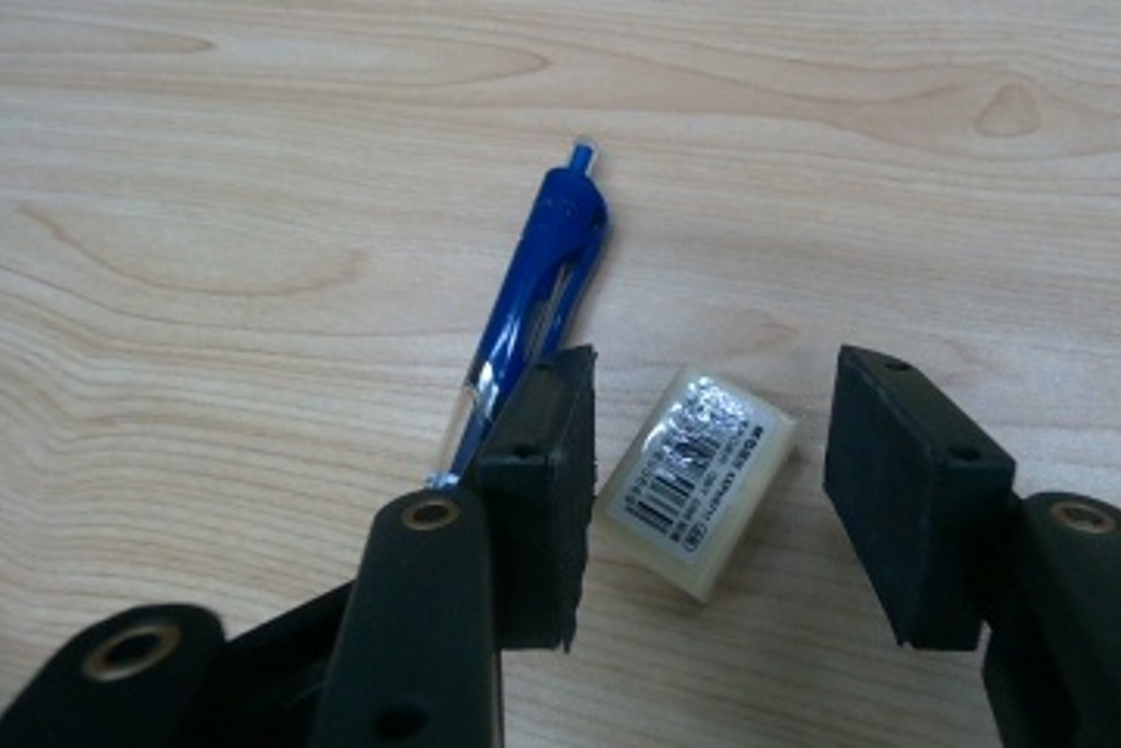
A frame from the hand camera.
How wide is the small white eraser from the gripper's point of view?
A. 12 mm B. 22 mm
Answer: B
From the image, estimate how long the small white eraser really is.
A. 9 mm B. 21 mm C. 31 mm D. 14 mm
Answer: C
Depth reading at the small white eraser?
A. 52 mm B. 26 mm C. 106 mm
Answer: C
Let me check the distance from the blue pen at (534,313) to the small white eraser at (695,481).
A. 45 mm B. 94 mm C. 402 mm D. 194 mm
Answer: A
